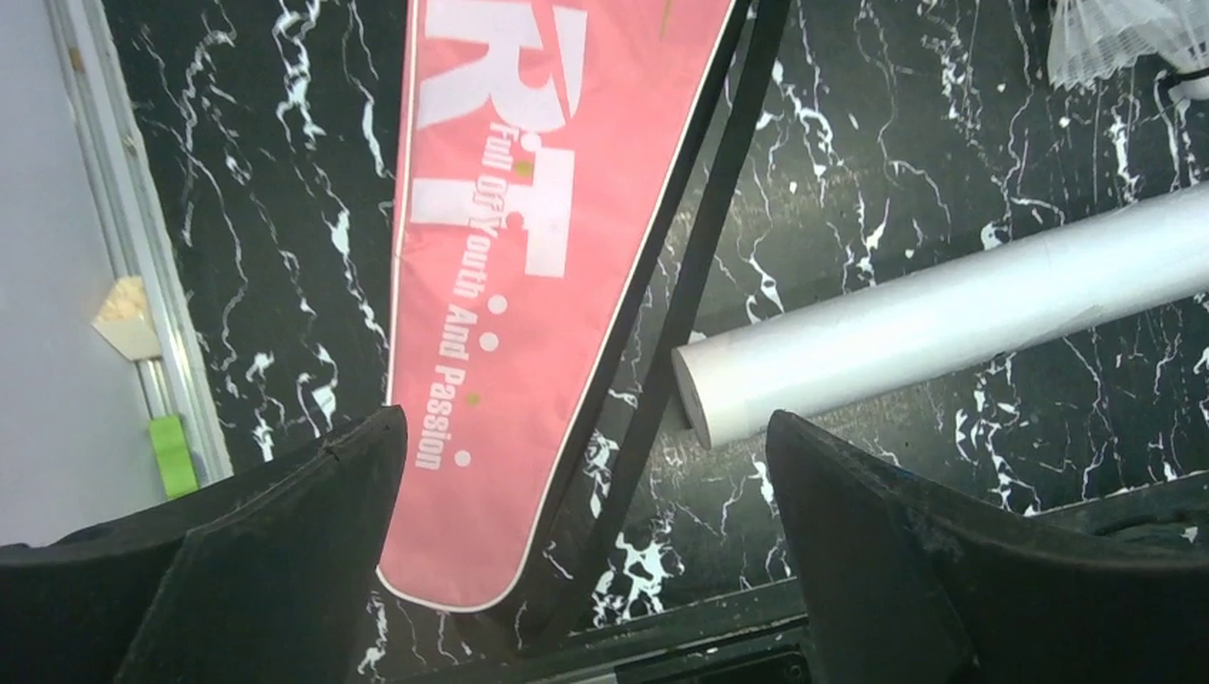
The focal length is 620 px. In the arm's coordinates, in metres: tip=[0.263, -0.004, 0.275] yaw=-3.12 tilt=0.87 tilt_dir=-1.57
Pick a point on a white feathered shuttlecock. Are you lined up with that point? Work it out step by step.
White feathered shuttlecock: at (1109, 32)
Where the gripper would land if lowered vertically: (577, 373)
Error right in the image ≈ 0.321 m
Error up in the image ≈ 0.212 m
Image right, in the arm's axes = (cos(yaw), sin(yaw)) = (cos(-3.12), sin(-3.12)) = (-1.000, -0.022)
Image up, in the arm's axes = (-sin(yaw), cos(yaw)) = (0.022, -1.000)
Move = error right * image right + error up * image up = 0.321 * (-1.000, -0.022) + 0.212 * (0.022, -1.000) = (-0.316, -0.219) m
Goal = tip + move = (0.263, -0.004) + (-0.316, -0.219) = (-0.053, -0.223) m
Length of the move = sqrt((-0.316)^2 + (-0.219)^2) = 0.384 m
Lined up (within 0.02 m)? 0.384 >= 0.02, so no
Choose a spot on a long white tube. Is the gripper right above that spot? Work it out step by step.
Long white tube: at (1085, 274)
Where the gripper would land if lowered vertically: (577, 373)
Error right in the image ≈ 0.293 m
Error up in the image ≈ 0.062 m
Image right, in the arm's axes = (cos(yaw), sin(yaw)) = (cos(-3.12), sin(-3.12)) = (-1.000, -0.022)
Image up, in the arm's axes = (-sin(yaw), cos(yaw)) = (0.022, -1.000)
Move = error right * image right + error up * image up = 0.293 * (-1.000, -0.022) + 0.062 * (0.022, -1.000) = (-0.292, -0.068) m
Goal = tip + move = (0.263, -0.004) + (-0.292, -0.068) = (-0.029, -0.072) m
Length of the move = sqrt((-0.292)^2 + (-0.068)^2) = 0.300 m
Lined up (within 0.02 m)? 0.300 >= 0.02, so no
